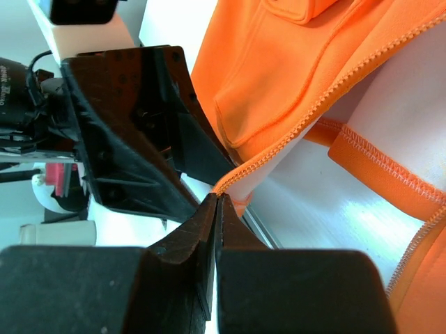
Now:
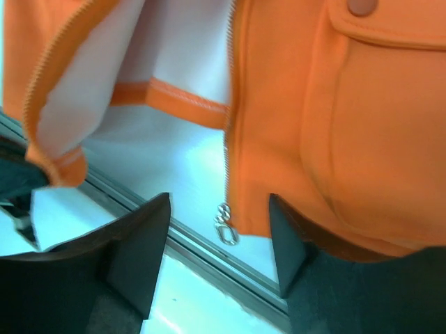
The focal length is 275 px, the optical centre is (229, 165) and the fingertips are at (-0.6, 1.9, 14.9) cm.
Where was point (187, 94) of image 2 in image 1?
[390, 163]
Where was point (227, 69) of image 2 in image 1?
out of view
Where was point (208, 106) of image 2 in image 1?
[417, 186]
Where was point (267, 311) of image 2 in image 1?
out of view
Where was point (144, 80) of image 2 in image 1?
[337, 121]
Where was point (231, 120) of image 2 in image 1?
[443, 215]
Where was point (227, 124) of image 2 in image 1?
[438, 217]
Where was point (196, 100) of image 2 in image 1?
[402, 174]
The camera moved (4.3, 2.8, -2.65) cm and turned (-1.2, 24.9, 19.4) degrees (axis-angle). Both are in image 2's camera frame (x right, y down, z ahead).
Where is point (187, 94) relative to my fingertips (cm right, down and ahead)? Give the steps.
In image 1: (390, 163)
Lens distortion: small
Corrected for the turn = (390, 163) rotated by (1.2, -24.9, -19.4) degrees = (248, 130)
Parallax in x = 248 - 187 = 61 px
Pixels from centre = 248 - 229 = 19 px
Depth = (focal length * move right - pixels from centre * move ahead) / parallax = (275 * 4.3 - 19 * (-2.65)) / 61 = (1182.5 - (-50.35)) / 61 = 1232.85 / 61 = 20.2 cm
Right of the camera = (x - centre x) * depth / focal length = (187 - 229) * 20.2 / 275 = -3.1 cm
Down from the camera = (y - centre y) * depth / focal length = (94 - 165) * 20.2 / 275 = -5.2 cm
Offset = (right, down, depth) - fingertips = (-3.1, -5.2, 20.2) - (-0.6, 1.9, 14.9) = (-2.5, -7.1, 5.3) cm
If I closed now, would that point be between the fingertips? no
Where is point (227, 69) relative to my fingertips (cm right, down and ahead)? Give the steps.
In image 1: out of view, so can't triangulate
Depth: about 19.4 cm
Right of the camera = (x - centre x) * depth / focal length = (227 - 229) * 19.4 / 275 = -0.1 cm
Down from the camera = (y - centre y) * depth / focal length = (69 - 165) * 19.4 / 275 = -6.8 cm
Offset = (right, down, depth) - fingertips = (-0.1, -6.8, 19.4) - (-0.6, 1.9, 14.9) = (0.5, -8.7, 4.5) cm
If I closed now, would that point be between the fingertips? no
